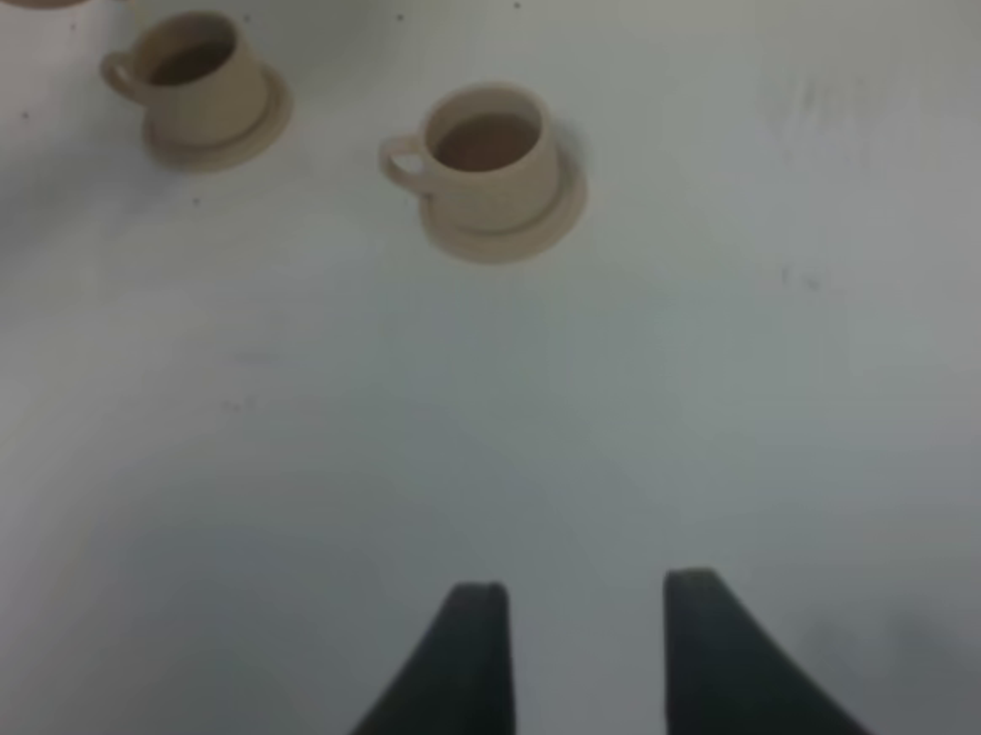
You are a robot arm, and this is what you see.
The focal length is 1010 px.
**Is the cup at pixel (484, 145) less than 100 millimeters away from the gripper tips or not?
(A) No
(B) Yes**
A

